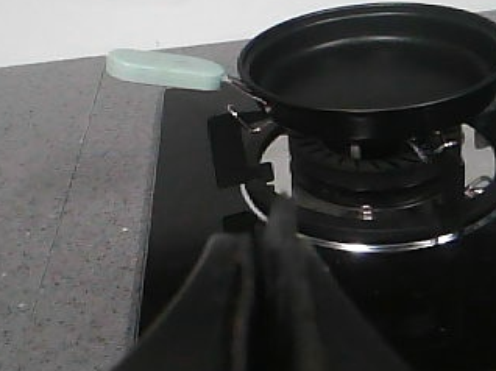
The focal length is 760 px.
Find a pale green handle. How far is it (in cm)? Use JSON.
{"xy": [161, 69], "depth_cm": 41.5}
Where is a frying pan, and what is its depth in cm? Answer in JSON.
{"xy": [372, 72], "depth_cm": 50.5}
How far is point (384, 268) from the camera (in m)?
0.416
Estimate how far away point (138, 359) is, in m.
0.081
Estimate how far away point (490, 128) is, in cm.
52.1
